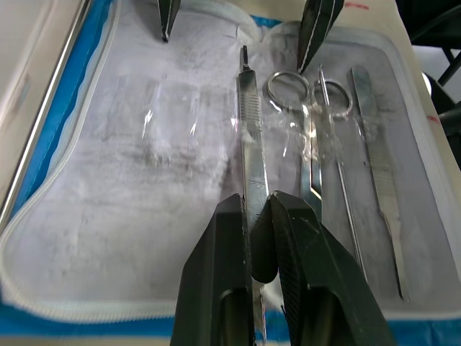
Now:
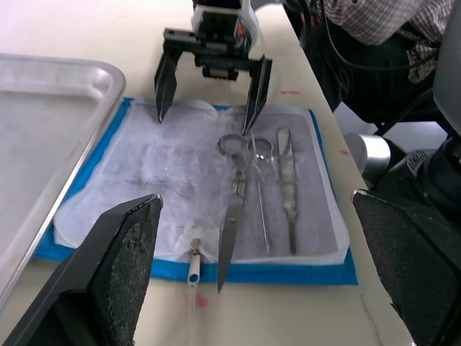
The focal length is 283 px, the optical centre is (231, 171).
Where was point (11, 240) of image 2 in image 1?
out of view
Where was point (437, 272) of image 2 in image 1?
on the gripper
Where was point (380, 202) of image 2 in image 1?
on the gripper
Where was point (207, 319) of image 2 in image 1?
out of view
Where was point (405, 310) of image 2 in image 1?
on the gripper
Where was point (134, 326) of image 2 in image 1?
on the gripper
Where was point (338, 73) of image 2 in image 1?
out of view
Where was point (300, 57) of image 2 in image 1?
out of view
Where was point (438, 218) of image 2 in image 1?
on the gripper
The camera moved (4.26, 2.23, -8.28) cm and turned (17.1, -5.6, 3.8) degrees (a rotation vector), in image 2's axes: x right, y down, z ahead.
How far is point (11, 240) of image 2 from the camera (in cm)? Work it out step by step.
Match in image 1: out of view, so can't triangulate
Depth by eye ≈ 16.5 cm
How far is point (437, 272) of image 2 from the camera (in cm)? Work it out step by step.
Match in image 1: it moves with the camera, so can't triangulate
Depth by eye ≈ 6.1 cm
